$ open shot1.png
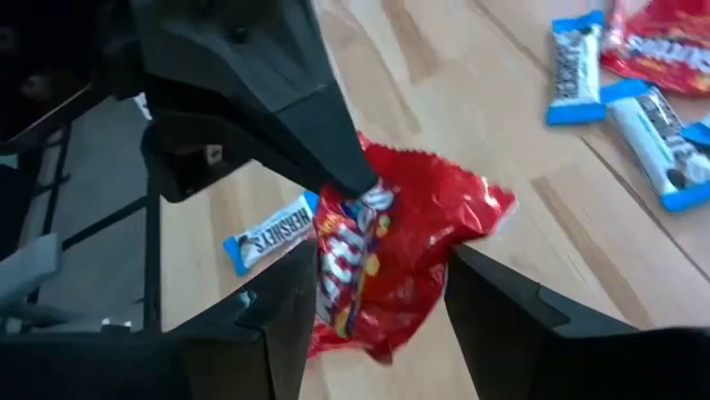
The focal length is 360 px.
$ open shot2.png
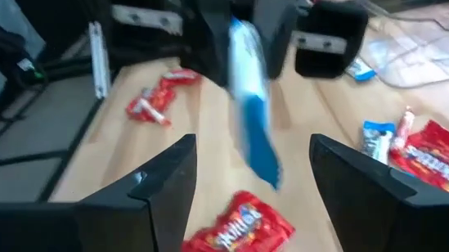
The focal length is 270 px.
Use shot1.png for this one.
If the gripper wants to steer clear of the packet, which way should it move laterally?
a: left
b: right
a: left

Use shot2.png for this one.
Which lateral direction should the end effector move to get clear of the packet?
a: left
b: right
a: left

